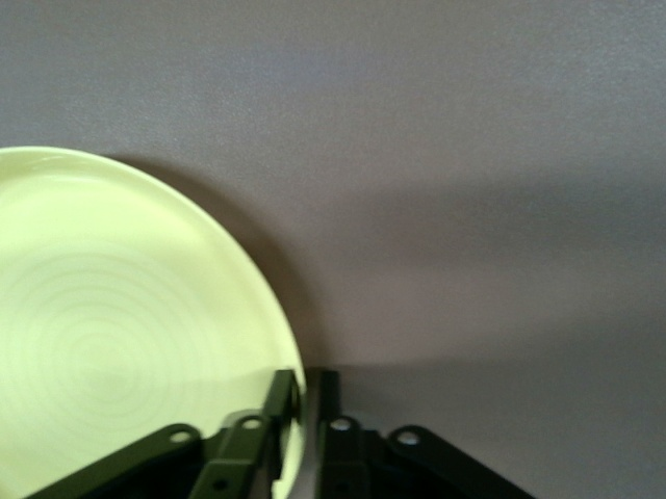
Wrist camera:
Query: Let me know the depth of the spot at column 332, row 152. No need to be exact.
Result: 14 cm.
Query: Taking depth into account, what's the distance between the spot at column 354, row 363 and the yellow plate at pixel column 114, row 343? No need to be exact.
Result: 10 cm.
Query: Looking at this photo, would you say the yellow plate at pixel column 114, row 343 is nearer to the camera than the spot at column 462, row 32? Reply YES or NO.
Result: NO.
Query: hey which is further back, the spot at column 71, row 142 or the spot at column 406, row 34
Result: The spot at column 71, row 142.
